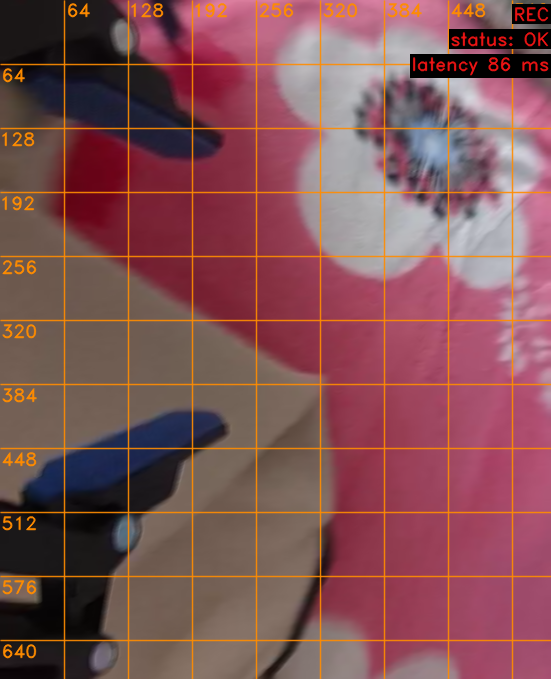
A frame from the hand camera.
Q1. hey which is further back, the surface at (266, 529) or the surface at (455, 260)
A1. the surface at (455, 260)

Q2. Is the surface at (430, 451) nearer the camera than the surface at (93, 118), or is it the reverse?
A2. the surface at (93, 118)

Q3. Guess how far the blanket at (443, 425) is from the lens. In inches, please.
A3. 9.8 in

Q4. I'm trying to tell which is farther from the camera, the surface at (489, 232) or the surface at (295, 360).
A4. the surface at (489, 232)

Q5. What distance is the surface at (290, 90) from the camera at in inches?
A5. 9.7 in

